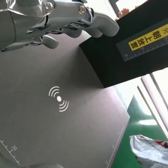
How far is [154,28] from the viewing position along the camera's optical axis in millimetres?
295

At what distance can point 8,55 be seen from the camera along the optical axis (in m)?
0.235

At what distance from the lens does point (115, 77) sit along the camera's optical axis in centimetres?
38.5

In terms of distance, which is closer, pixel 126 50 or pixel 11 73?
pixel 11 73

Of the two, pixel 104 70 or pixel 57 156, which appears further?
pixel 104 70

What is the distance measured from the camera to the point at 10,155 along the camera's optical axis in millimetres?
187

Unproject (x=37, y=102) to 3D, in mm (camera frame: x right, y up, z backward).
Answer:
(-79, -32, -249)

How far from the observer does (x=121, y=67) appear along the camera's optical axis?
0.363 metres

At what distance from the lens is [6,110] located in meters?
0.203

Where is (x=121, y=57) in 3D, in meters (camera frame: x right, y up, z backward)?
(0.084, 0.060, -0.352)

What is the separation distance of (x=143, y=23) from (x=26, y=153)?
0.998ft

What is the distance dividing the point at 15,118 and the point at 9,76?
65 millimetres

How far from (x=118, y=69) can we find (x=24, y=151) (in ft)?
0.879

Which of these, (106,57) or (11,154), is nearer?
(11,154)

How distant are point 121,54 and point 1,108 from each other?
268 mm

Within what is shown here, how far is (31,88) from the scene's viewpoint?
9.78 inches

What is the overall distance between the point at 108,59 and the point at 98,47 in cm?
3.7

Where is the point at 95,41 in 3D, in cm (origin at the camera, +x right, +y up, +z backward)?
(2.6, 10.1, -36.7)

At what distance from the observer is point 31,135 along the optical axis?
0.220 meters

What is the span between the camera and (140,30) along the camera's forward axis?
12.12 inches

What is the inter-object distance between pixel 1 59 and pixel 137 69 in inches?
10.78
